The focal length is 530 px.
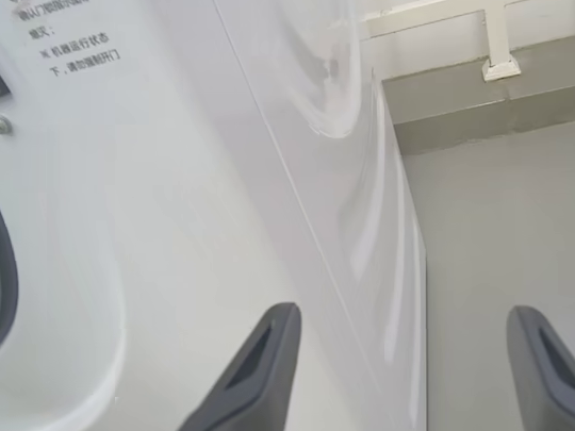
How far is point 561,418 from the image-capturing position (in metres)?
0.071

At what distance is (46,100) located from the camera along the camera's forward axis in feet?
0.697

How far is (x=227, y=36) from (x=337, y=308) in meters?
0.155

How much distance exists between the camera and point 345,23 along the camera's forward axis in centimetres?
46.5

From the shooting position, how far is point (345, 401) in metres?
0.298

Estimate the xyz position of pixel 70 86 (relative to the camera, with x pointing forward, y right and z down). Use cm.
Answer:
(20.6, -7.7, -4.6)

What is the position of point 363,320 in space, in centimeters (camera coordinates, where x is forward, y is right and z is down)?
(34.5, 5.0, 7.1)

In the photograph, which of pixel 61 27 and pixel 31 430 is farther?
pixel 31 430

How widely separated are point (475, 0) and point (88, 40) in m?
0.839

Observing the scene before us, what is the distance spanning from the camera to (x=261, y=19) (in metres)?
0.264

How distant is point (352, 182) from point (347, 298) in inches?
3.90

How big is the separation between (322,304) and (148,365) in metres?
0.104

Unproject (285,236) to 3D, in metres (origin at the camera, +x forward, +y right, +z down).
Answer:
(0.252, -0.001, 0.011)

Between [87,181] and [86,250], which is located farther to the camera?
[86,250]

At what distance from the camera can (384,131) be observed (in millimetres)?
551

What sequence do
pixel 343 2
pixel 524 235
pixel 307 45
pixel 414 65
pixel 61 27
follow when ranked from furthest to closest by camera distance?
pixel 414 65
pixel 524 235
pixel 343 2
pixel 307 45
pixel 61 27

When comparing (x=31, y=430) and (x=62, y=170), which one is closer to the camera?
(x=62, y=170)

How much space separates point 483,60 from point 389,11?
0.236m

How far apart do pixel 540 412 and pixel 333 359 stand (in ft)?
0.695

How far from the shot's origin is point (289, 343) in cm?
9.5

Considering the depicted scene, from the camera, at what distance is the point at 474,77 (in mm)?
990

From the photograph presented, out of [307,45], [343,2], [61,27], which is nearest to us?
[61,27]

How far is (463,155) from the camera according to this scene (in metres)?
0.945
